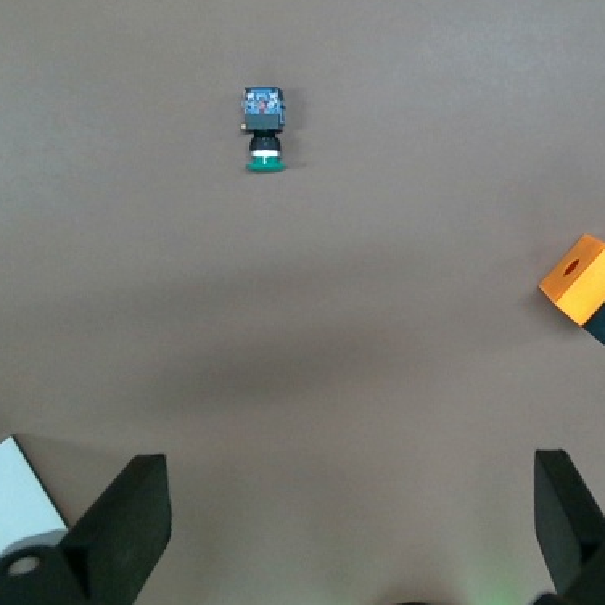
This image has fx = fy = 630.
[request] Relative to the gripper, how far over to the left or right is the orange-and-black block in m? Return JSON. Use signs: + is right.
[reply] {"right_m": 0.194}
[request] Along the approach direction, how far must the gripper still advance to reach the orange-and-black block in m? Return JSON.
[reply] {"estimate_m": 0.390}
